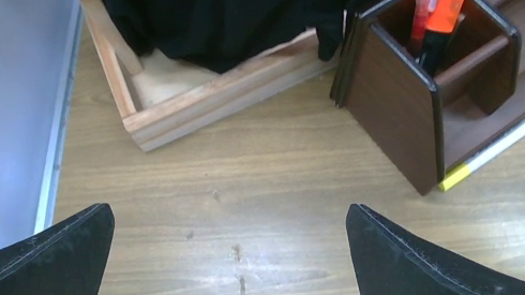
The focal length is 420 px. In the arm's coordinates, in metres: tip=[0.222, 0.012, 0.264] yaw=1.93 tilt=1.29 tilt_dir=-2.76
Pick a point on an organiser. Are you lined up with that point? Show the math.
Organiser: pixel (515, 56)
Spot straight below the gripper: (270, 293)
Error right in the picture ≈ 0.197 m
Error up in the picture ≈ 0.154 m
Picture right, in the arm's axes = (cos(yaw), sin(yaw)) = (cos(1.93), sin(1.93)) = (-0.352, 0.936)
Picture up, in the arm's axes = (-sin(yaw), cos(yaw)) = (-0.936, -0.352)
Move = error right × picture right + error up × picture up = 0.197 × (-0.352, 0.936) + 0.154 × (-0.936, -0.352) = (-0.213, 0.130) m
New position = tip + move = (0.222, 0.012) + (-0.213, 0.130) = (0.009, 0.142) m
Length of the move = √((-0.213)² + 0.130²) = 0.250 m
Lined up (within 0.02 m)? 0.250 ≥ 0.02, so no
